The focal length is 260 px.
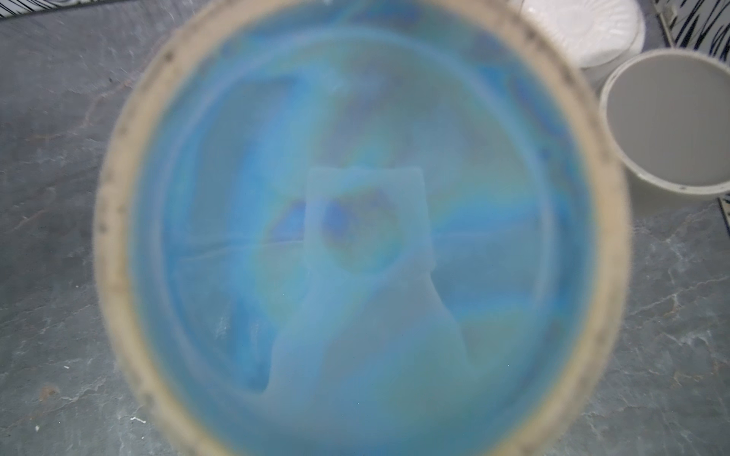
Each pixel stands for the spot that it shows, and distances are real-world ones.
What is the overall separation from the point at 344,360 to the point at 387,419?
0.03 metres

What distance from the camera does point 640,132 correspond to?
4.90 inches

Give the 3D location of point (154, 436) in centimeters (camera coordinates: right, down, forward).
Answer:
(-18.2, 17.7, 22.8)

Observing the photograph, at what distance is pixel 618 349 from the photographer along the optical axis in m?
0.21

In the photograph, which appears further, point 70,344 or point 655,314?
point 70,344

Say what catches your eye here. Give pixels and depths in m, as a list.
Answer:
- white bowl [584,27]: 0.166 m

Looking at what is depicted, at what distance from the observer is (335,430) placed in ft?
0.20

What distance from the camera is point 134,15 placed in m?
0.33

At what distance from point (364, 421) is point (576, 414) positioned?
9.50 inches

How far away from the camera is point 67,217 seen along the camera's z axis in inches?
10.98

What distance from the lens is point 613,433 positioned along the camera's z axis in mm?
199

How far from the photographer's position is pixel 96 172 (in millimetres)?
286

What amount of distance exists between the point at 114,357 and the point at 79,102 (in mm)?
285

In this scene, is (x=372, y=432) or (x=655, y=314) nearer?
(x=372, y=432)

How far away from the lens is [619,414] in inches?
7.91

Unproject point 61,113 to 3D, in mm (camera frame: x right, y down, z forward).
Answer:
(-356, -128, 306)

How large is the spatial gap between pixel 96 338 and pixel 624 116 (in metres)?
0.44
